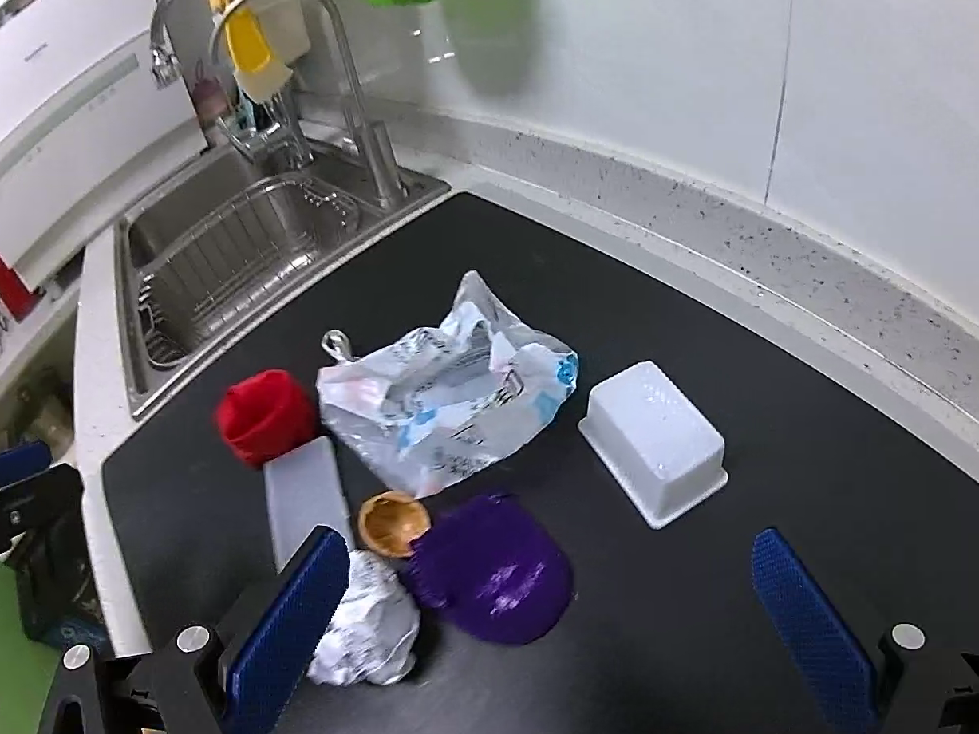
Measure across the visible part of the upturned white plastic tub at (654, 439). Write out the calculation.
Actual size ≈ 8.2 cm
Edges: (609, 378), (700, 502)
Size in the image = √((700 − 609)² + (502 − 378)²) = 154 px
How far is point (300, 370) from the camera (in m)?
0.335
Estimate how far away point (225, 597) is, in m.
0.230
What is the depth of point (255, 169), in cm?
82.7
